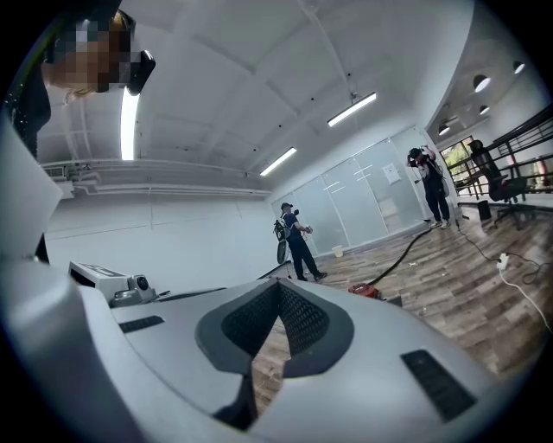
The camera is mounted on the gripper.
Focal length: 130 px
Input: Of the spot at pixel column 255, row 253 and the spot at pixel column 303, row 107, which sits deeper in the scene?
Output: the spot at pixel column 255, row 253
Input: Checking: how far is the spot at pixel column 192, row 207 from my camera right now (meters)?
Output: 3.20 m
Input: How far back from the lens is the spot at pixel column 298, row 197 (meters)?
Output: 4.58 m
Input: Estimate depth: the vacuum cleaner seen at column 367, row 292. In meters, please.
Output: 0.81 m
